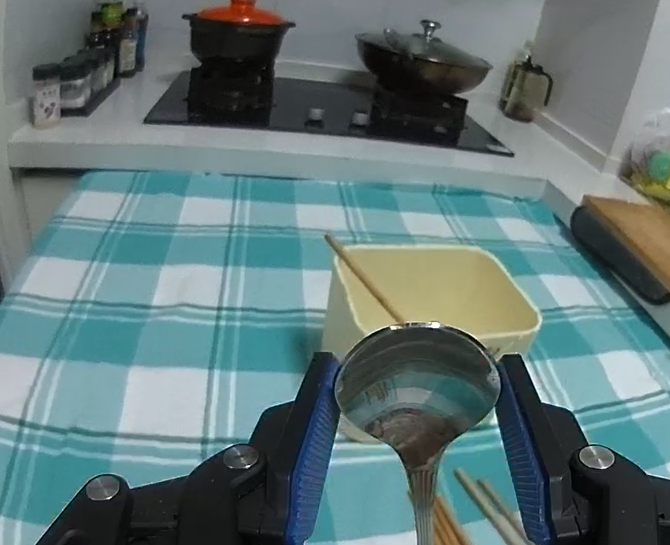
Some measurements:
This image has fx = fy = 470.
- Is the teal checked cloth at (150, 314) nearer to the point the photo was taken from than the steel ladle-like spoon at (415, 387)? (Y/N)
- N
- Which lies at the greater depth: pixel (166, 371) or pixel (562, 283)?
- Pixel (562, 283), by depth.
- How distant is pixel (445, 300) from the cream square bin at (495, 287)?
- I'd say 6.0 centimeters.
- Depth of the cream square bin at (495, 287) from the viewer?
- I'd say 43.3 centimeters.
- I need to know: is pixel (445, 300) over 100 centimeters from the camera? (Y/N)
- N
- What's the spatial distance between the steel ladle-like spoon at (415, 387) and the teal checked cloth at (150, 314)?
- Straight line: 44.4 centimeters.
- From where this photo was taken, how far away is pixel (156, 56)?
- Somewhere near 114.0 centimeters.
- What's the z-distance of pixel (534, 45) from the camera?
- It's roughly 122.8 centimeters from the lens.
